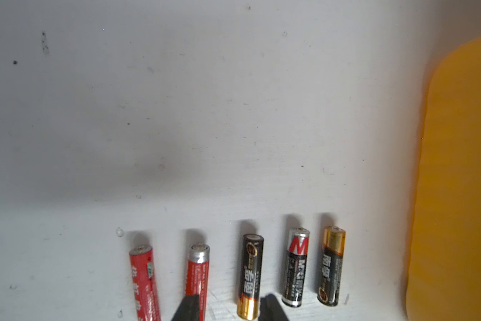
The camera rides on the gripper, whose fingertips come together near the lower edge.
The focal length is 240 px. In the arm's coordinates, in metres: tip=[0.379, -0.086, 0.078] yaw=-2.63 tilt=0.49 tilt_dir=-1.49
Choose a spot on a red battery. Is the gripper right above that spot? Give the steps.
Red battery: at (197, 280)
Where the gripper would land: (212, 252)
Gap right in the picture ≈ -0.009 m
Gap up in the picture ≈ -0.014 m
Picture right, in the arm's axes = (cos(yaw), sin(yaw)) = (cos(-2.63), sin(-2.63)) = (-0.872, -0.490)
Picture up, in the arm's axes = (-sin(yaw), cos(yaw)) = (0.490, -0.872)
Move = gap right · picture right + gap up · picture up = -0.009 · (-0.872, -0.490) + (-0.014) · (0.490, -0.872) = (0.001, 0.017) m
New position = tip + move = (0.379, -0.086) + (0.001, 0.017) = (0.380, -0.069) m
Length of the move = √(0.001² + 0.017²) = 0.017 m
Lined up (within 0.02 m)? 0.017 < 0.02, so yes
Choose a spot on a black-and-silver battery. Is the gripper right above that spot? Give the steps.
Black-and-silver battery: at (295, 269)
Where the gripper would land: (212, 252)
Gap right in the picture ≈ 0.054 m
Gap up in the picture ≈ -0.013 m
Picture right, in the arm's axes = (cos(yaw), sin(yaw)) = (cos(-2.63), sin(-2.63)) = (-0.872, -0.490)
Picture up, in the arm's axes = (-sin(yaw), cos(yaw)) = (0.490, -0.872)
Move = gap right · picture right + gap up · picture up = 0.054 · (-0.872, -0.490) + (-0.013) · (0.490, -0.872) = (-0.053, -0.015) m
New position = tip + move = (0.379, -0.086) + (-0.053, -0.015) = (0.326, -0.101) m
Length of the move = √((-0.053)² + (-0.015)²) = 0.055 m
Lined up (within 0.02 m)? 0.055 ≥ 0.02, so no
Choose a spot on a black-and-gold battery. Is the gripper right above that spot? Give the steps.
Black-and-gold battery: at (250, 277)
Where the gripper would land: (212, 252)
Gap right in the picture ≈ 0.023 m
Gap up in the picture ≈ -0.015 m
Picture right, in the arm's axes = (cos(yaw), sin(yaw)) = (cos(-2.63), sin(-2.63)) = (-0.872, -0.490)
Picture up, in the arm's axes = (-sin(yaw), cos(yaw)) = (0.490, -0.872)
Move = gap right · picture right + gap up · picture up = 0.023 · (-0.872, -0.490) + (-0.015) · (0.490, -0.872) = (-0.027, 0.002) m
New position = tip + move = (0.379, -0.086) + (-0.027, 0.002) = (0.352, -0.084) m
Length of the move = √((-0.027)² + 0.002²) = 0.027 m
Lined up (within 0.02 m)? 0.027 ≥ 0.02, so no
